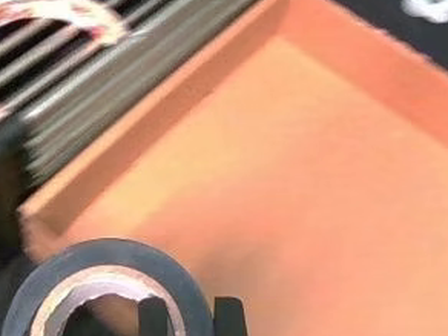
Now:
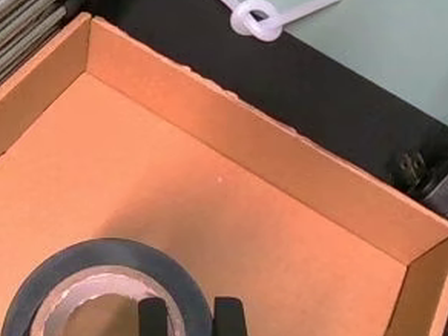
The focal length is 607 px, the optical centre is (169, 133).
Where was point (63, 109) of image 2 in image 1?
[259, 62]
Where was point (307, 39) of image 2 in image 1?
out of view
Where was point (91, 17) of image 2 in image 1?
out of view
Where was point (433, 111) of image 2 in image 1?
out of view
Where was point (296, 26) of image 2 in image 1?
out of view
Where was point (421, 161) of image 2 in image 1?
out of view
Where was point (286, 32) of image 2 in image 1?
out of view
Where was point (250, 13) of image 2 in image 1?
out of view
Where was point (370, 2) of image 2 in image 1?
out of view
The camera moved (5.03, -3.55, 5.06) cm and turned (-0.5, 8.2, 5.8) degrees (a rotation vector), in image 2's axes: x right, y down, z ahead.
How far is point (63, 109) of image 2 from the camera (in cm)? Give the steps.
Match in image 1: (259, 62)
Lens distortion: small
Corrected for the turn = (259, 62) rotated by (0.5, -8.2, -5.8) degrees = (164, 53)
Disparity in x = 164 - 63 = 101 px
Pixels from centre = 164 - 169 = -5 px
Depth = (focal length · move right - pixels from centre · move ahead) / disparity = (607 · 5.03 - (-5) · 5.06) / 101 = (3053.21 - (-25.3)) / 101 = 3078.51 / 101 = 30.5 cm
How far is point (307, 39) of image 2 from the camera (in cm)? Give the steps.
Match in image 1: out of view, so can't triangulate
Depth by eye ≈ 36.0 cm
